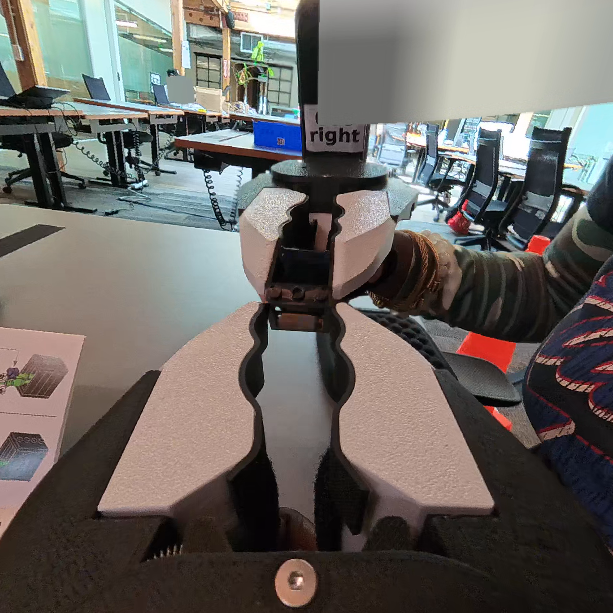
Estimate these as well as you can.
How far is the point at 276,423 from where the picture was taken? Around 277mm
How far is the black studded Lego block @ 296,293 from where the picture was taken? Around 135mm
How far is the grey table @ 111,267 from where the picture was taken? Around 501mm
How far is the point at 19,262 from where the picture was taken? Around 481mm
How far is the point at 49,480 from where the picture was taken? Around 64mm
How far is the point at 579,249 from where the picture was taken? Around 325mm
